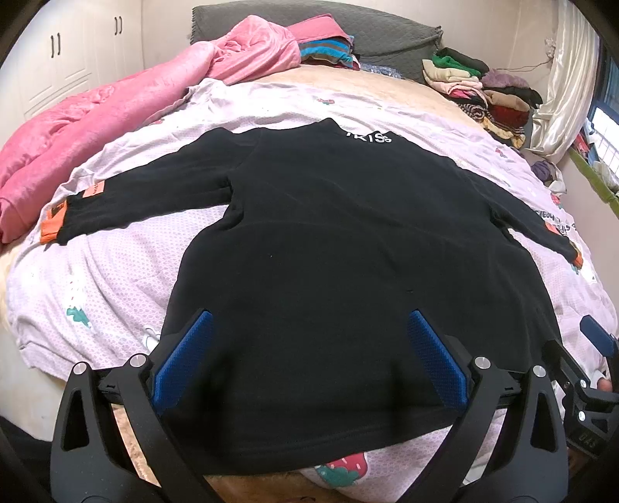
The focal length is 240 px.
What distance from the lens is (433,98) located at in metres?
1.040

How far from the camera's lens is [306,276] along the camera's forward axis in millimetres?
184

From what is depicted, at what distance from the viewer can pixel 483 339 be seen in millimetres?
162

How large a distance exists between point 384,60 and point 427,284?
2.079 metres

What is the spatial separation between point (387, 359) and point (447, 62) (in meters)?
1.970

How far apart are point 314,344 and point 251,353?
0.041 metres

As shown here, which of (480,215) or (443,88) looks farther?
(443,88)

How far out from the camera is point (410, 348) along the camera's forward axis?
0.500 ft

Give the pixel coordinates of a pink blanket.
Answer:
(96,116)

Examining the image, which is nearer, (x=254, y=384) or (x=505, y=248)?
(x=254, y=384)

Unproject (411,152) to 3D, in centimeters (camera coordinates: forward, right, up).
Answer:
(37.5, 18.3, 16.8)

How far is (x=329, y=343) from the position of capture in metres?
0.148

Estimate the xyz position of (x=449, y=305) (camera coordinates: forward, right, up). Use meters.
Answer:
(0.184, 0.127, -0.054)

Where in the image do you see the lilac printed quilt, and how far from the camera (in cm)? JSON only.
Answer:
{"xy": [116, 271], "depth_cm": 16.5}

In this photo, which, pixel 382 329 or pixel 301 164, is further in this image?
pixel 301 164

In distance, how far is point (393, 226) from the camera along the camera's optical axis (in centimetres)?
24.3

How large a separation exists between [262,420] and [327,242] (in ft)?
0.504

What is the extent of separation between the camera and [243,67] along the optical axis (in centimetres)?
75.5

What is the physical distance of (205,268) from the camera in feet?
0.540
